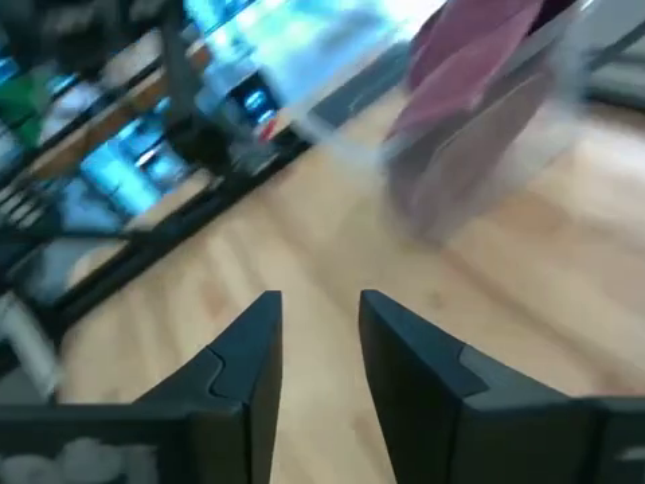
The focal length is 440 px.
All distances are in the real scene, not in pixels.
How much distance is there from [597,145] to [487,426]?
486 millimetres

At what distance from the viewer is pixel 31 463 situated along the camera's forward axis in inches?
1.27

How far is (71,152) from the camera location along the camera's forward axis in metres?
1.453

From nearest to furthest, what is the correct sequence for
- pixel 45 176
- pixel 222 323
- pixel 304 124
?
1. pixel 222 323
2. pixel 304 124
3. pixel 45 176

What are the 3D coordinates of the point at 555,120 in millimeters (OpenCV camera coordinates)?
(233, -122, 457)

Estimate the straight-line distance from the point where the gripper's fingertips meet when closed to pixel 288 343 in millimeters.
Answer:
357

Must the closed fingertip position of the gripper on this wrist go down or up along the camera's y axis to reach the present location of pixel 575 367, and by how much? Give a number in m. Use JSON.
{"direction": "down", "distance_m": 0.072}

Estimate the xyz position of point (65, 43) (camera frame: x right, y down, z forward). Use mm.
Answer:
(-225, -173, 362)

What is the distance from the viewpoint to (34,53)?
33.3cm

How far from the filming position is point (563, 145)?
472 millimetres

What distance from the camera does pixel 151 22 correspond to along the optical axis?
41.4 cm

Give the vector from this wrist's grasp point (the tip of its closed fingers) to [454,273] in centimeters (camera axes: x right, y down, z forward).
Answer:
(12.2, 1.1, 31.5)

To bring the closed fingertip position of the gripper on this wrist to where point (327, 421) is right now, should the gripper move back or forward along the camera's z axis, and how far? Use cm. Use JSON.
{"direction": "forward", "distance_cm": 26.9}

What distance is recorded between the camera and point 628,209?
394 millimetres

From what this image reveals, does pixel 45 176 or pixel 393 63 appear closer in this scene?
pixel 393 63

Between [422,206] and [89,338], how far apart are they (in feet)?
1.657

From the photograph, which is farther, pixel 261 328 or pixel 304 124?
pixel 304 124

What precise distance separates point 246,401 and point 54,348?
0.715 meters

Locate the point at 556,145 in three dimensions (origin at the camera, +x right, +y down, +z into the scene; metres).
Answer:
(0.243, -0.100, 0.474)

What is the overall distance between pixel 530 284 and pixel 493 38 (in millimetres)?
202

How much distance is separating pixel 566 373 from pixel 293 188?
0.417 m

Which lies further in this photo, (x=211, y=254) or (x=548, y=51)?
(x=211, y=254)

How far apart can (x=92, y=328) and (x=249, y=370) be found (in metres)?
0.662

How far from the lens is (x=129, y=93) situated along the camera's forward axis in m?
1.471

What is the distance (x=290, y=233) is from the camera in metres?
0.573

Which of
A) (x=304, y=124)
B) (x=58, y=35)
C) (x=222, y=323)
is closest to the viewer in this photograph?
(x=58, y=35)

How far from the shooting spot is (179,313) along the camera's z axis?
0.561 meters
